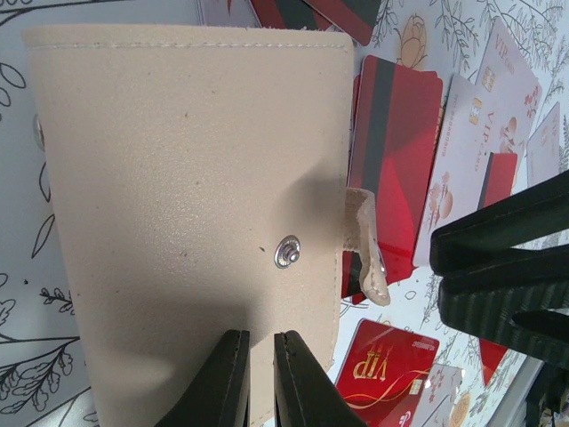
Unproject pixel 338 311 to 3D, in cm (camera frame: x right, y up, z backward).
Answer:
(1.7, -3.1, -12.5)

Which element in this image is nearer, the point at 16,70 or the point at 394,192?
the point at 16,70

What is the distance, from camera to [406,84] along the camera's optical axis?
0.480 feet

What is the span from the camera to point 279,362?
7.6 centimetres

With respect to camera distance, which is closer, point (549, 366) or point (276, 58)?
point (276, 58)

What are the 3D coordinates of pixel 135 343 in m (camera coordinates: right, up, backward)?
(-0.029, -0.026, -0.073)

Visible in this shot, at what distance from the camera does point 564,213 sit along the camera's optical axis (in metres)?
0.10

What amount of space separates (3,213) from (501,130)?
22.9 centimetres

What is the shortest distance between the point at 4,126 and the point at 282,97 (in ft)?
0.18

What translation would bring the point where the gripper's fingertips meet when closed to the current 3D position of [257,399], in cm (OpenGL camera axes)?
(-0.2, -1.7, -1.0)

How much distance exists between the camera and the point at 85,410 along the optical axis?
8.7 cm

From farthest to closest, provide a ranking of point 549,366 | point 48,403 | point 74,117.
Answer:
point 549,366, point 48,403, point 74,117

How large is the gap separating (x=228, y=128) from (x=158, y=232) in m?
0.02

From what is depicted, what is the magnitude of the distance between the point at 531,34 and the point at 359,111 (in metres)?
0.15

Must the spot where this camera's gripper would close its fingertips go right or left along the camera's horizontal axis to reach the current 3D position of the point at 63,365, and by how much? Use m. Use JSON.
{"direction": "left", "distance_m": 0.043}

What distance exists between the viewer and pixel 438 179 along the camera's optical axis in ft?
0.58

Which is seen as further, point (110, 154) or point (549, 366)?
point (549, 366)

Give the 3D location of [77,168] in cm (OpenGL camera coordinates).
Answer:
(-3.4, 0.7, -6.0)

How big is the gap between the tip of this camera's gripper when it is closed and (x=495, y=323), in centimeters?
5.7

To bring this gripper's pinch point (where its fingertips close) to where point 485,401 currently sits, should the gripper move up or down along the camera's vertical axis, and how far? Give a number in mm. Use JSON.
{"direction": "down", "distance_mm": 109}

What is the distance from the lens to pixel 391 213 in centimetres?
15.7

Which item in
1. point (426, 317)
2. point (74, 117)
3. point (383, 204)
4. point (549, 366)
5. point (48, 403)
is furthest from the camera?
point (549, 366)

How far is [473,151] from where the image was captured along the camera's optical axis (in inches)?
7.72

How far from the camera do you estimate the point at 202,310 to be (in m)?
0.08

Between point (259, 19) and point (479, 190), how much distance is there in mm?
164

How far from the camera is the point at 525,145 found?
246mm
